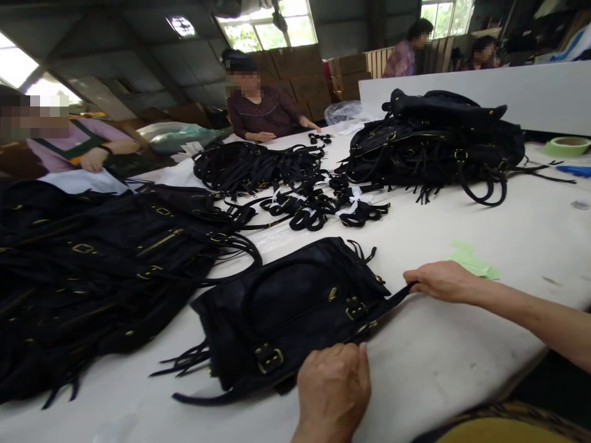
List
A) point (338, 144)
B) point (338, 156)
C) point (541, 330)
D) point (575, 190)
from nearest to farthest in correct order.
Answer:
point (541, 330) < point (575, 190) < point (338, 156) < point (338, 144)

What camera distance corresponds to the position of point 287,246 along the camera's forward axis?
0.57 metres

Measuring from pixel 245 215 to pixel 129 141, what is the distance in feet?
3.52

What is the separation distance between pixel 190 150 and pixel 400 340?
8.300 feet

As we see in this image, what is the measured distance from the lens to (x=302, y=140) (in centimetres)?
134.1

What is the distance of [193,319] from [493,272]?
2.105ft

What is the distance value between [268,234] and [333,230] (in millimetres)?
206

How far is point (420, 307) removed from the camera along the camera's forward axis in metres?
0.31

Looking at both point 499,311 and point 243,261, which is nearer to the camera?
point 499,311

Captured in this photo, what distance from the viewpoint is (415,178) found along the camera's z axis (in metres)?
0.55

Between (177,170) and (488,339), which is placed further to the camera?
(177,170)

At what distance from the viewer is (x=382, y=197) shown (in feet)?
1.97

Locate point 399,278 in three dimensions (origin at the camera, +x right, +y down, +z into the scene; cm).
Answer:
(20.6, 15.2, 34.8)

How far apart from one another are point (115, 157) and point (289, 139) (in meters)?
1.03

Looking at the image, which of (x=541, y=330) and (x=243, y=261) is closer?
(x=541, y=330)

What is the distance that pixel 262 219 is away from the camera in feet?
2.30

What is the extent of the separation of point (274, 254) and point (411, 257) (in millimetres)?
364

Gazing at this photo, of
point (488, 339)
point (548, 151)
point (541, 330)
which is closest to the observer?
point (541, 330)

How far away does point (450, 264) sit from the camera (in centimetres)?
27.3

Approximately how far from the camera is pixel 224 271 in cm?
56.8

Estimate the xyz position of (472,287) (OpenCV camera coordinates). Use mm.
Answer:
(249, 126, 221)

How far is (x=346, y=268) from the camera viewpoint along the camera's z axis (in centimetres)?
35.8

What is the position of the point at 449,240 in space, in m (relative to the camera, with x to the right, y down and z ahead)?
(0.366, 0.063, 0.388)
